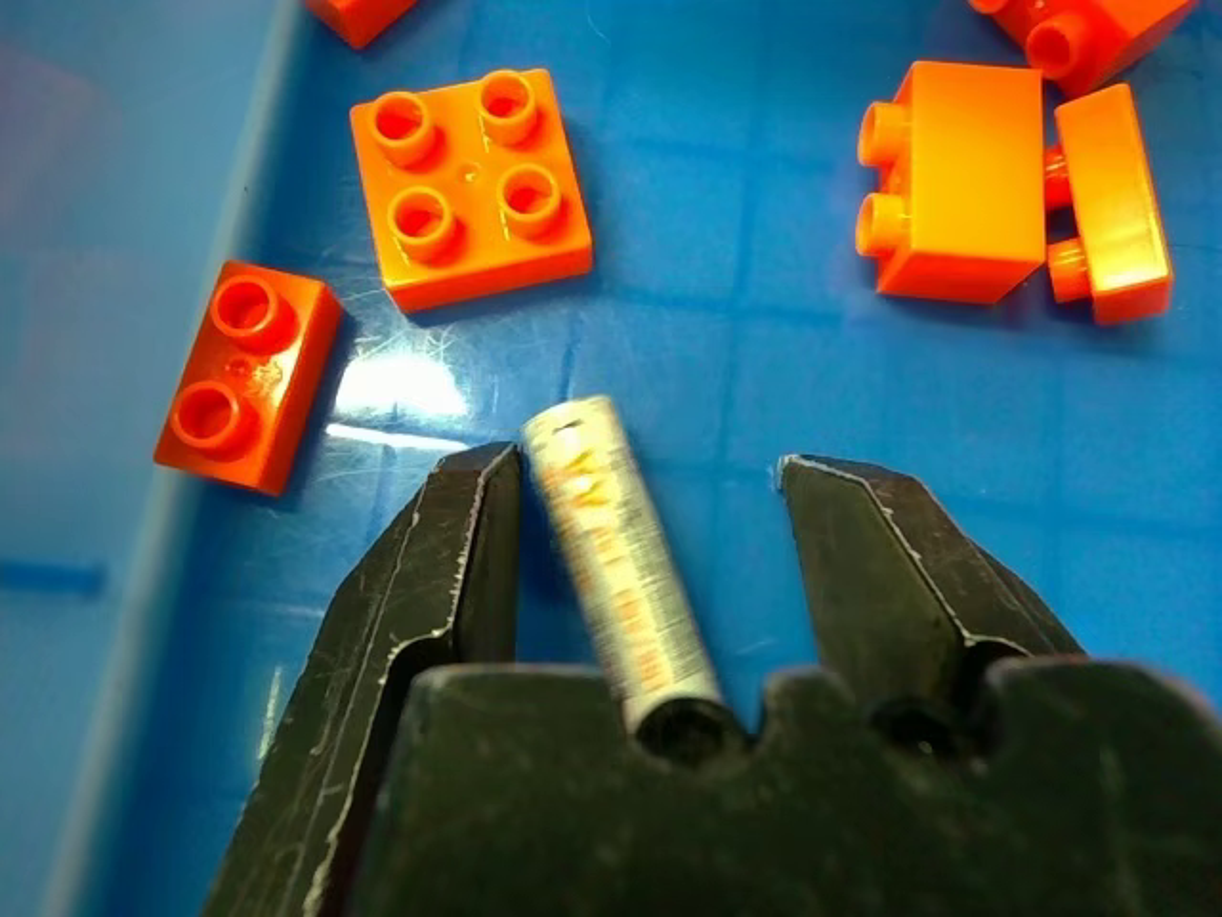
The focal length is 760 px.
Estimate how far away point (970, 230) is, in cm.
10.7
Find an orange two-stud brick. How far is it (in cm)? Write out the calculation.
Pixel: (245, 375)
Edge pixels: (217, 479), (286, 273)
Size in pixels = √((286 - 217)² + (479 - 273)²) = 217 px
Actual size ≈ 3.0 cm
Distance from the camera = focal length · actual size / size in pixels = 760 · 3.0 / 217 = 10.5 cm
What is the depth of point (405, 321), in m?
0.12
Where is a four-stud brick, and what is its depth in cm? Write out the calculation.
Pixel: (470, 186)
Edge pixels: (448, 87), (495, 294)
Size in pixels = √((495 - 448)² + (294 - 87)²) = 212 px
Actual size ≈ 3.2 cm
Distance from the camera = focal length · actual size / size in pixels = 760 · 3.2 / 212 = 11.5 cm
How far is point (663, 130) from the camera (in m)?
0.13
